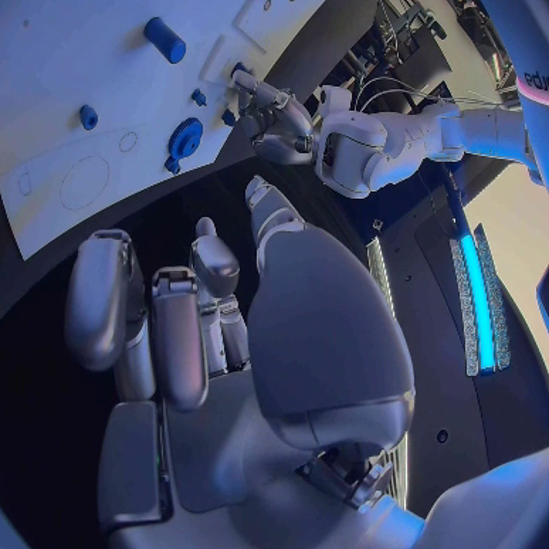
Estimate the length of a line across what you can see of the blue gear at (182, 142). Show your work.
Real size: about 8.0 cm
Opposite edges: (166, 168), (198, 120)
Size in pixels = sqrt((198 - 166)^2 + (168 - 120)^2) = 58 px
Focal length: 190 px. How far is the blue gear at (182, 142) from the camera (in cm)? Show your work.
Distance = focal length * real size / size in pixels = 190 * 8.0 / 58 = 26.2 cm
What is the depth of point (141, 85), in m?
0.133
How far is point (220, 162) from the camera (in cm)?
48.3
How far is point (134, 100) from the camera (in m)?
0.137
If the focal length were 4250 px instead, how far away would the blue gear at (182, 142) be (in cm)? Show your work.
Distance = focal length * real size / size in pixels = 4250 * 8.0 / 58 = 586.2 cm
